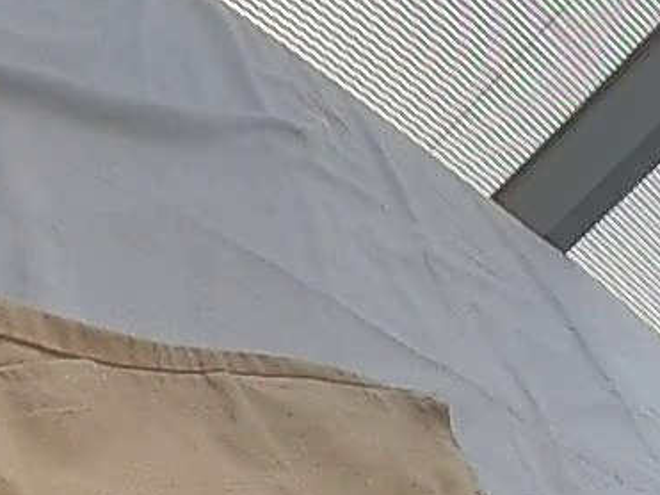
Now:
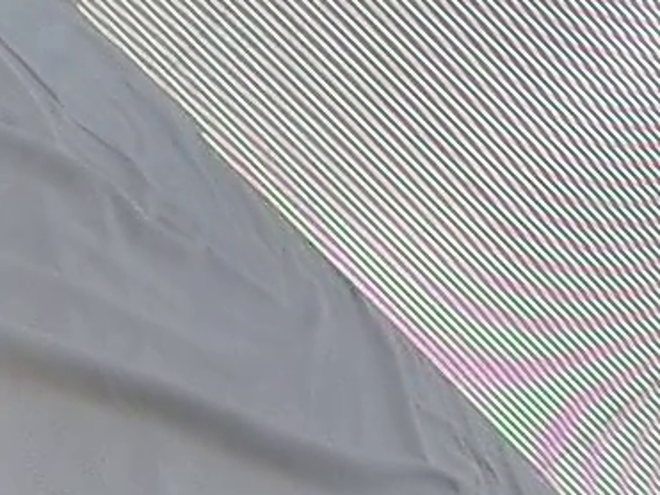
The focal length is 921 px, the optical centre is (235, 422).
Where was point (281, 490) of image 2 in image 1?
[120, 145]
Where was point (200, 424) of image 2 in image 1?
[32, 97]
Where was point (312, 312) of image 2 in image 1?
out of view
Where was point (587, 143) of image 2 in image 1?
out of view
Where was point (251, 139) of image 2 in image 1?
out of view
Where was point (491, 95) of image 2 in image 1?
out of view
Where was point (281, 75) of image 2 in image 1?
out of view
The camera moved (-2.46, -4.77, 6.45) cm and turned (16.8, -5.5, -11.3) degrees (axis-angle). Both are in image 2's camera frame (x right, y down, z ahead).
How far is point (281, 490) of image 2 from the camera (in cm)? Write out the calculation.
Same point in image 1: (120, 145)
Lens distortion: too large to triangulate
Estimated depth ~ 52.4 cm
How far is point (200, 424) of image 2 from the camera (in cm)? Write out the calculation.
Same point in image 1: (32, 97)
Lens distortion: too large to triangulate
Estimated depth ~ 49.8 cm
